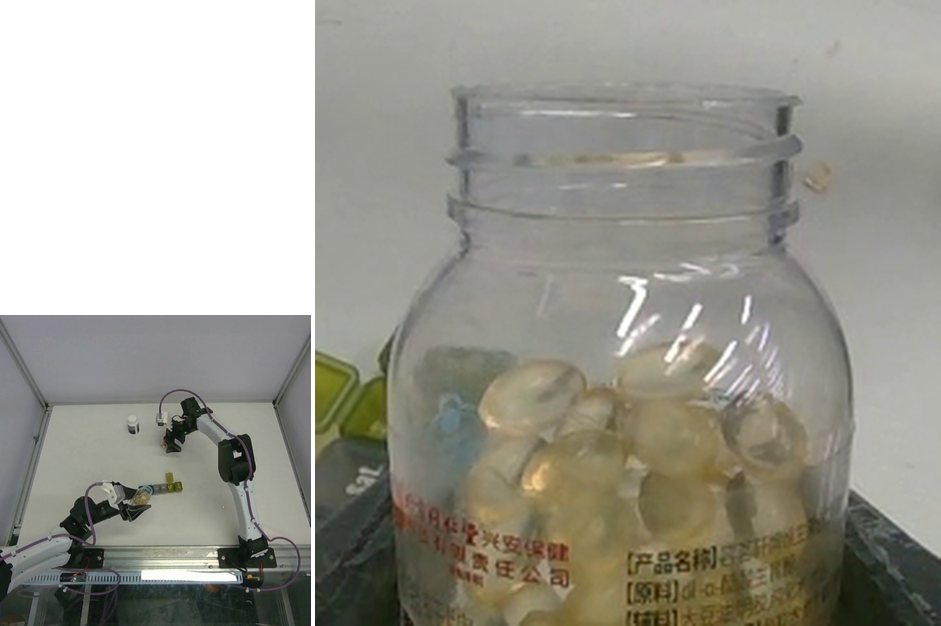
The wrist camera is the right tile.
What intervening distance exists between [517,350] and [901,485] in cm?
26.7

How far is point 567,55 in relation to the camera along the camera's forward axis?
52.2 centimetres

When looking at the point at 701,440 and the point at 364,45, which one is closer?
the point at 701,440

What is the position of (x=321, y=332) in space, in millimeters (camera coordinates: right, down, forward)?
(-114, 7, 377)

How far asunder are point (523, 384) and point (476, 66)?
44.2 centimetres

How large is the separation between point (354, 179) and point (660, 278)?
0.372 metres

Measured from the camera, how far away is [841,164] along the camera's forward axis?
0.464 meters

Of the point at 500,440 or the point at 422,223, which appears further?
the point at 422,223

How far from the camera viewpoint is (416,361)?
102 mm

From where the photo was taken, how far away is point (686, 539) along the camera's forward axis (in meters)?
0.094

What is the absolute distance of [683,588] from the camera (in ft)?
0.310

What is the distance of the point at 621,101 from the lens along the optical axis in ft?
0.307

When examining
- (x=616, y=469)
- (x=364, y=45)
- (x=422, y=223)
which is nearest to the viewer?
(x=616, y=469)

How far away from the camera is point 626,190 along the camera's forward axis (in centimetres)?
9.4

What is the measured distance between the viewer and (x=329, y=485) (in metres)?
0.302

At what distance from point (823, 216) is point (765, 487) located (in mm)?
352

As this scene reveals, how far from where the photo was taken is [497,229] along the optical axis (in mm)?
98

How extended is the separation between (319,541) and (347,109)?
404 millimetres

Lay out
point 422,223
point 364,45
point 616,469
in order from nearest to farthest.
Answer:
point 616,469, point 422,223, point 364,45

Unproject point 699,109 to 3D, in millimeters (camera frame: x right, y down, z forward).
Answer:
(6, -18, 94)

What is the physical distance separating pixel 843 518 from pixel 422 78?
432 mm

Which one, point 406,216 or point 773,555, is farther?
point 406,216

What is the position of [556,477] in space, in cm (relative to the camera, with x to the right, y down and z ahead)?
(-0.7, 1.5, 9.3)
